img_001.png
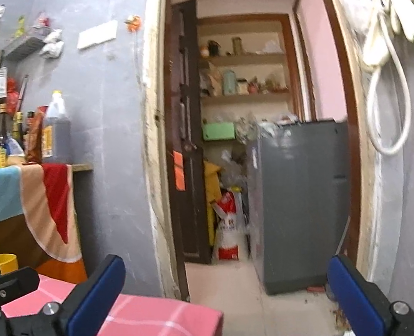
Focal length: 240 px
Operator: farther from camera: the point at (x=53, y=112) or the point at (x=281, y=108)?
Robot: The point at (x=281, y=108).
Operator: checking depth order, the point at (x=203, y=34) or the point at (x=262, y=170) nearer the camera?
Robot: The point at (x=262, y=170).
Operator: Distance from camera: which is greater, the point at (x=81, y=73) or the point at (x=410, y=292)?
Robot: The point at (x=81, y=73).
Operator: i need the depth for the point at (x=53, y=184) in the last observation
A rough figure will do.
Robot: 0.54 m.
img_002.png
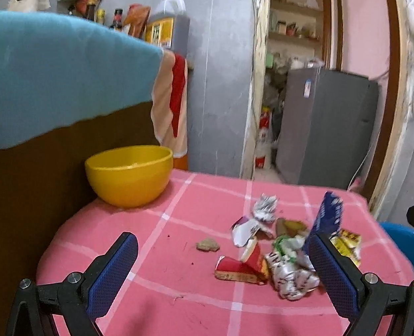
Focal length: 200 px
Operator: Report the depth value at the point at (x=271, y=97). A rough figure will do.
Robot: 1.54 m.
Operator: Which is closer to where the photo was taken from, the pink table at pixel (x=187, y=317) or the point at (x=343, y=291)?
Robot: The point at (x=343, y=291).
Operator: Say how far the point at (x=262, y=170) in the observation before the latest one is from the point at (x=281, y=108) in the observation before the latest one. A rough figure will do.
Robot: 1.14 m.
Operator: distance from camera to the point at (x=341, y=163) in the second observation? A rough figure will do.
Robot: 1.06 m.
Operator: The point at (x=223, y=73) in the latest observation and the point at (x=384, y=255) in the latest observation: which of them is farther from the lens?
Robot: The point at (x=223, y=73) in the latest observation.
